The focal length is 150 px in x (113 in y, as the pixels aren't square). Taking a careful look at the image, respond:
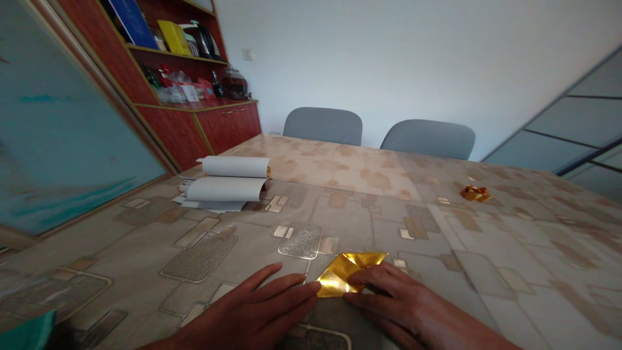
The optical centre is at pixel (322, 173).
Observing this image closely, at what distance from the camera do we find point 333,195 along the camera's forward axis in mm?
387

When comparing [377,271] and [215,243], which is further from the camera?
[215,243]

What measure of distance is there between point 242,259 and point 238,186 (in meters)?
0.156

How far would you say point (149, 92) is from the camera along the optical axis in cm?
91.4

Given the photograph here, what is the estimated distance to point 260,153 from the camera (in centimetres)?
54.5

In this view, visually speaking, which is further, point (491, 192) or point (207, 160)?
point (491, 192)

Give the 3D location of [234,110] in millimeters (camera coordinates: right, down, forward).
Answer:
(-746, -703, 1293)

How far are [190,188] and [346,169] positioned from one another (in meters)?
0.400

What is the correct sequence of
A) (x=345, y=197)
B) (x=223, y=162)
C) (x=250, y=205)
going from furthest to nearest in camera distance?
(x=345, y=197), (x=250, y=205), (x=223, y=162)

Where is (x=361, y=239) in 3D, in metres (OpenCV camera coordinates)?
(0.071, 0.163, 0.283)

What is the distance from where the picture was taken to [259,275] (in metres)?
0.193

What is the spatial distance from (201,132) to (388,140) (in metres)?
1.224

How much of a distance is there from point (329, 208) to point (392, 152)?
515mm

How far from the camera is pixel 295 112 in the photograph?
2.567ft

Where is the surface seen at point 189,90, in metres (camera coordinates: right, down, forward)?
(-0.973, -0.795, 1.111)

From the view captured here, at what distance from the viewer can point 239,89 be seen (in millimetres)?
1388

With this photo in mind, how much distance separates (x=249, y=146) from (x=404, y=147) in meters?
0.682

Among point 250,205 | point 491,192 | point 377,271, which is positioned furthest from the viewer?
point 491,192

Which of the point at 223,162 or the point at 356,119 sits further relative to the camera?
the point at 356,119

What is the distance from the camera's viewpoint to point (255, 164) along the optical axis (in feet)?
1.018

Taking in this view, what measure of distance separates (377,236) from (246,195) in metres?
0.264

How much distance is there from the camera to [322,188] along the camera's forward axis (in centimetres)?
40.8

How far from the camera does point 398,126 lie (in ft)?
2.343
